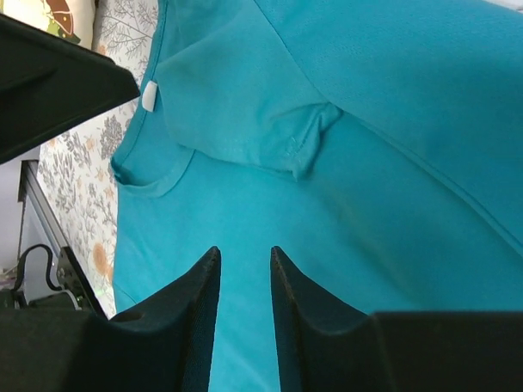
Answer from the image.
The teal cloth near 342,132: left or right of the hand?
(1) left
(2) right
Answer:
2
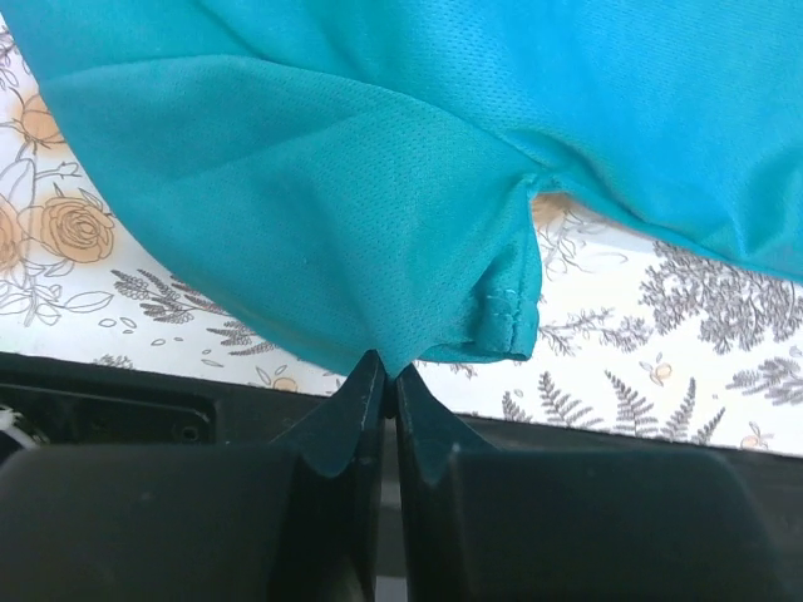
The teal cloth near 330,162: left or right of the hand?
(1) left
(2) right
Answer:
1
